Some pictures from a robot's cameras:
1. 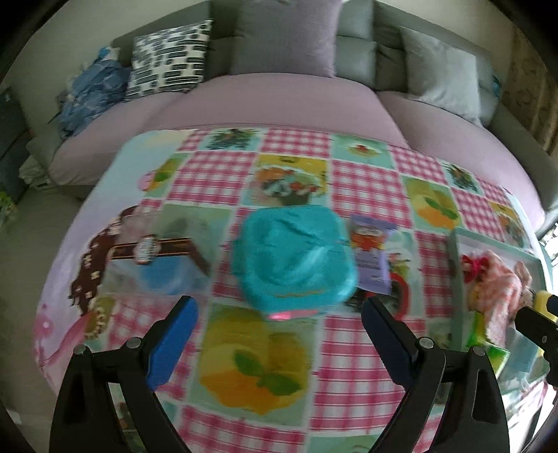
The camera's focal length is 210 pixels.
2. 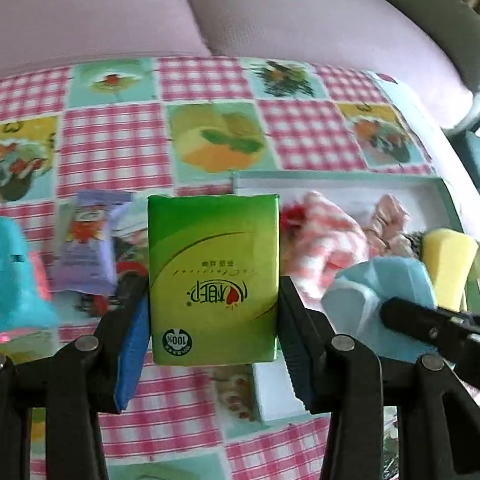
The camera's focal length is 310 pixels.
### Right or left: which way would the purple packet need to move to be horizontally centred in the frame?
right

